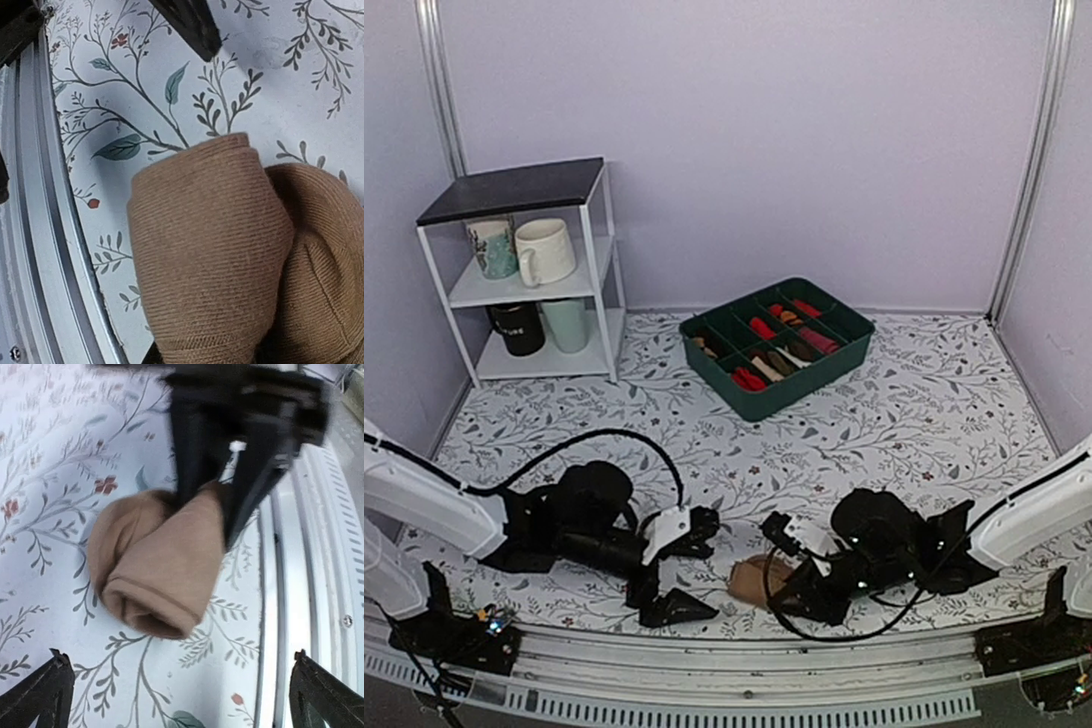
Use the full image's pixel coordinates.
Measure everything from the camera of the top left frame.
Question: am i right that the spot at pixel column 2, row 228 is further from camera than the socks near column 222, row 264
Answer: yes

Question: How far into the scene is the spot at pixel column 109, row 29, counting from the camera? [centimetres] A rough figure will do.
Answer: 21

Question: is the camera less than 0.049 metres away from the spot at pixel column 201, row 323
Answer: no

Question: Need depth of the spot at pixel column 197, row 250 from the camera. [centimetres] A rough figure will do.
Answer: 7

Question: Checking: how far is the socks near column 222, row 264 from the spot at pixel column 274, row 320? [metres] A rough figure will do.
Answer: 0.03

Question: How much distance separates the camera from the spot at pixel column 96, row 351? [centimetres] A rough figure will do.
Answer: 13

